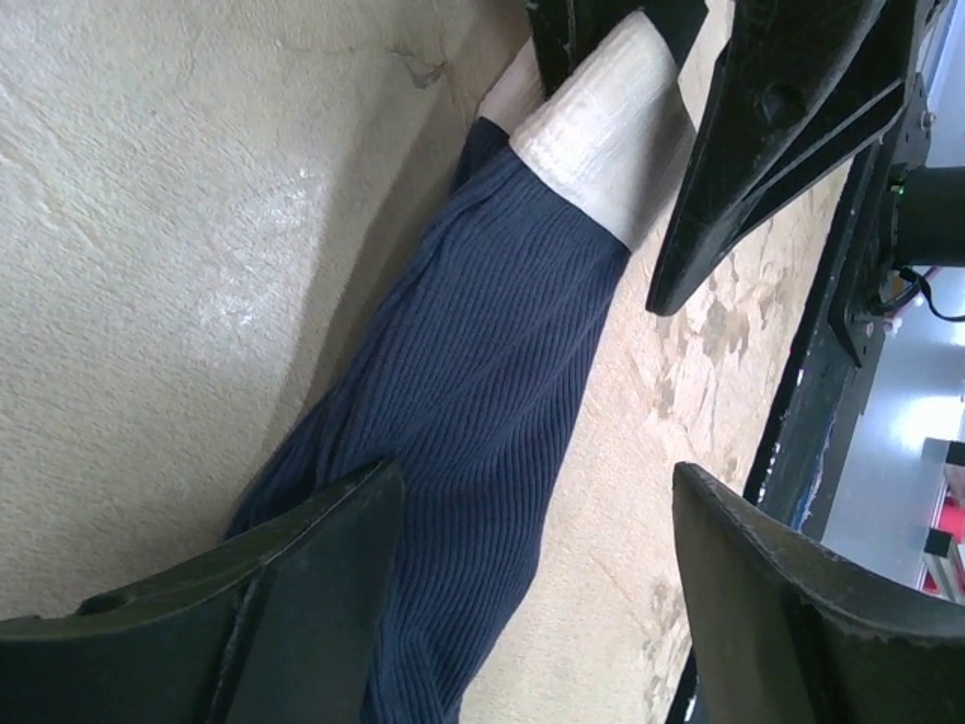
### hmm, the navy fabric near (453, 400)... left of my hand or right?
left

